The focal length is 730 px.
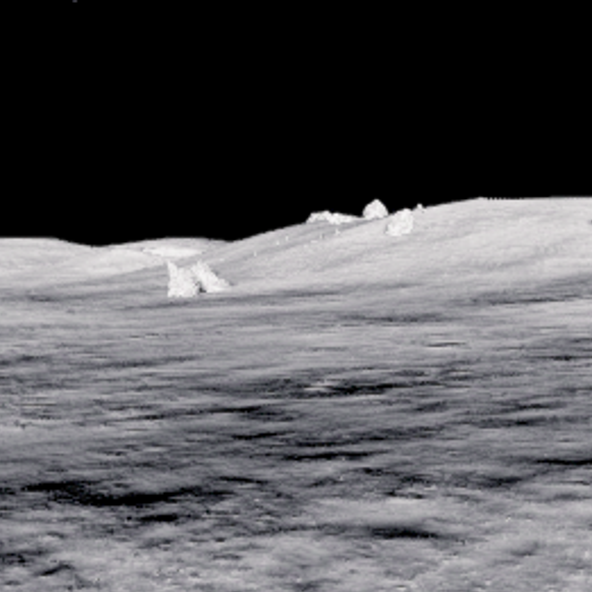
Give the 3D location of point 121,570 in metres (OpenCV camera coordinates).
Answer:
(-2.06, 3.17, 9.92)

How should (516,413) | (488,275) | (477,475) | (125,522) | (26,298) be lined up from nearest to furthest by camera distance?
(125,522) → (477,475) → (516,413) → (488,275) → (26,298)

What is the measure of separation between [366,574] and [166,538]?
121 inches

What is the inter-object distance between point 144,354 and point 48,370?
438 cm

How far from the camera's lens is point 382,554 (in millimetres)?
9649

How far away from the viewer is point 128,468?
14680mm

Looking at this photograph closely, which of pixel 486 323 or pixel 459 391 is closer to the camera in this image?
pixel 459 391

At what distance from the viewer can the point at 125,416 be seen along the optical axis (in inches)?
779

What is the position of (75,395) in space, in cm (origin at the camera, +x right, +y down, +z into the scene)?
(-654, 271, 2363)

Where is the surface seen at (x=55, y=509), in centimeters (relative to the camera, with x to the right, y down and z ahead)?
(-368, 313, 1259)

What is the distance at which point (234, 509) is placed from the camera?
38.8ft

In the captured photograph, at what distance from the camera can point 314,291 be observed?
63668mm

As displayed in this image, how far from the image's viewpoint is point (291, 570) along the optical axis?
9.44 m

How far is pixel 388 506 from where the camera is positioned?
11.3 m

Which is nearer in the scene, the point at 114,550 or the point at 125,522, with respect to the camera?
the point at 114,550

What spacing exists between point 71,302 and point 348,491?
57.3 metres

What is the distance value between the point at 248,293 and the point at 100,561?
5623cm

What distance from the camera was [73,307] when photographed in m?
61.9

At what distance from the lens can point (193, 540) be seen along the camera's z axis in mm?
10686

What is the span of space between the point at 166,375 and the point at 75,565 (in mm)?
16532

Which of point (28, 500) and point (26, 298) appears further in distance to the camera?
point (26, 298)

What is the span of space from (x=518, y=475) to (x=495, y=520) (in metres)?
2.06

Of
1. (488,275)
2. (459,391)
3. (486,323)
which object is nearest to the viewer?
(459,391)
